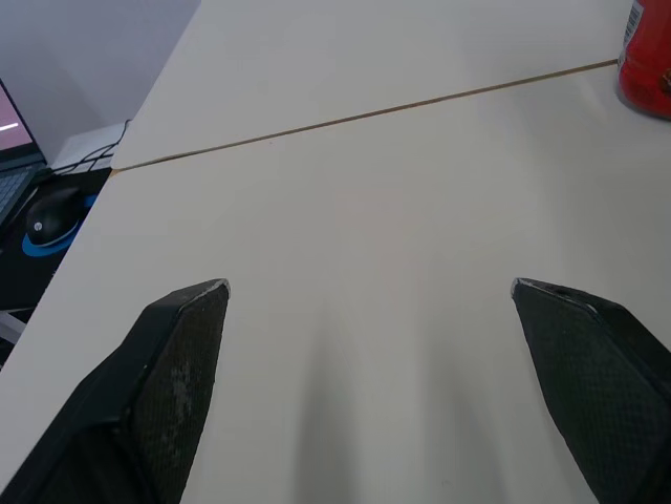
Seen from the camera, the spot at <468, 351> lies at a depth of 5.6 in.
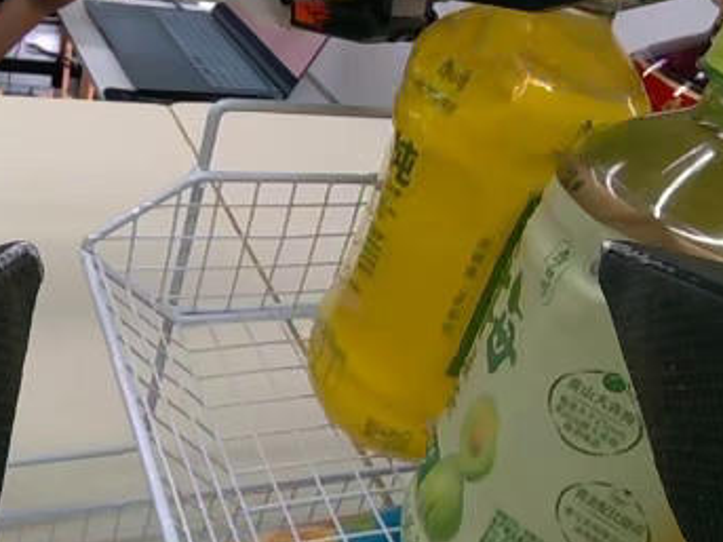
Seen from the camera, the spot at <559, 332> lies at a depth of 6.8 in.
